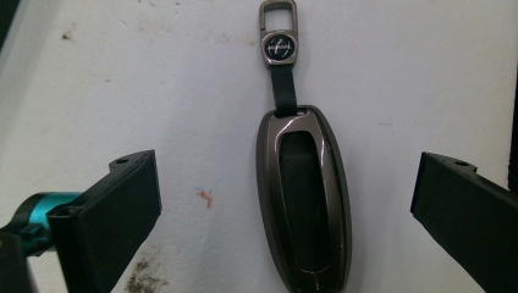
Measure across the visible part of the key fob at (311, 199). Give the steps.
True span ≈ 4.1 cm
Endpoints: (260, 206), (347, 195)
Apparent span = √((347 - 260)² + (206 - 195)²) = 88 px
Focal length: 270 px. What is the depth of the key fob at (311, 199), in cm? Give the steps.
Distance from the camera = focal length × true span / apparent span = 270 × 4.1 / 88 = 12.6 cm
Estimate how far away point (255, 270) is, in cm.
13.4
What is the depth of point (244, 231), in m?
0.138
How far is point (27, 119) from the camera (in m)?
0.161
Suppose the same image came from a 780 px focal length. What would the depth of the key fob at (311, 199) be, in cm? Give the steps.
Distance from the camera = focal length × true span / apparent span = 780 × 4.1 / 88 = 36.3 cm
